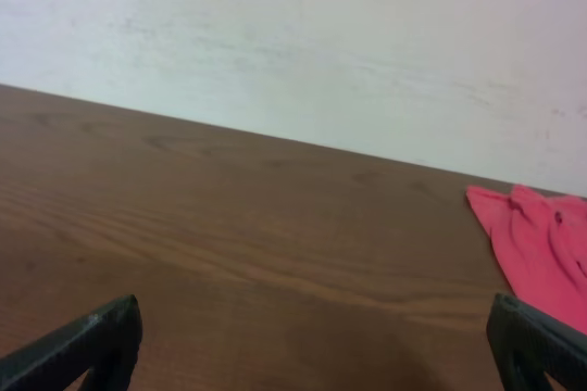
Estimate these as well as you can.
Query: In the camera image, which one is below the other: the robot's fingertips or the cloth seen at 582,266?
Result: The robot's fingertips appear below the cloth seen at 582,266 in the camera image.
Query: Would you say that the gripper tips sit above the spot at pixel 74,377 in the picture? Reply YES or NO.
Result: YES.
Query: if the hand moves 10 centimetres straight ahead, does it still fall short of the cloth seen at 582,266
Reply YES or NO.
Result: YES
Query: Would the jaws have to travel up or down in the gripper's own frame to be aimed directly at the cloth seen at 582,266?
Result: The gripper should go down.
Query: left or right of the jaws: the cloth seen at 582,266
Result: Looks like right.
